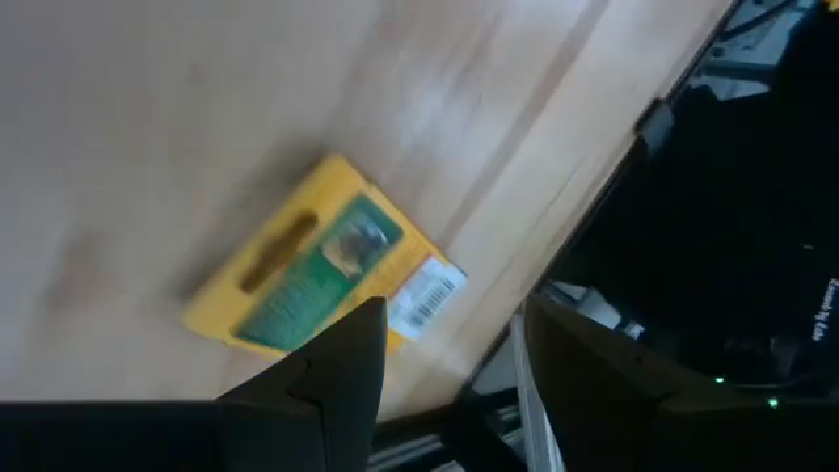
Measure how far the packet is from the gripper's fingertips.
6.1 centimetres.
